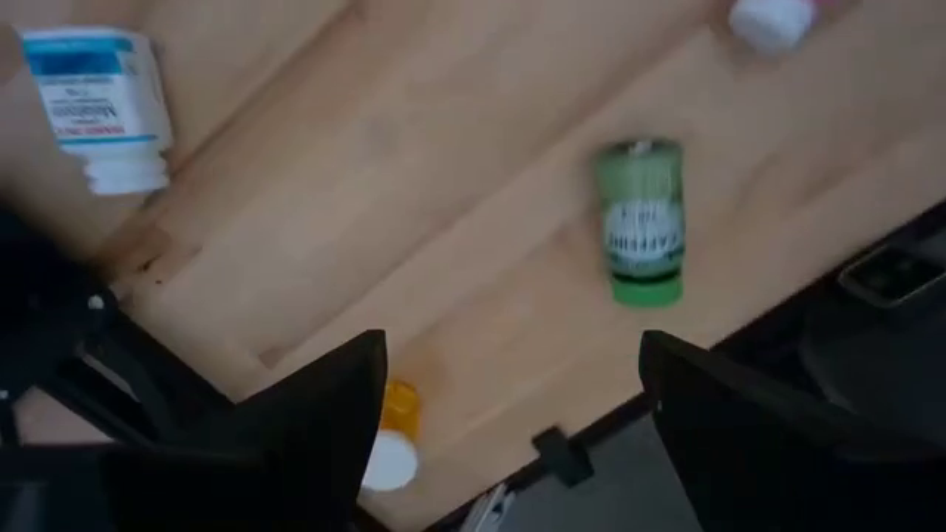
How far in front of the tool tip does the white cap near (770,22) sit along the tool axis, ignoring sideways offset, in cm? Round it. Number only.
18
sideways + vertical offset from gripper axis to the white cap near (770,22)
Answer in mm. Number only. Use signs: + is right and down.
+142, -92
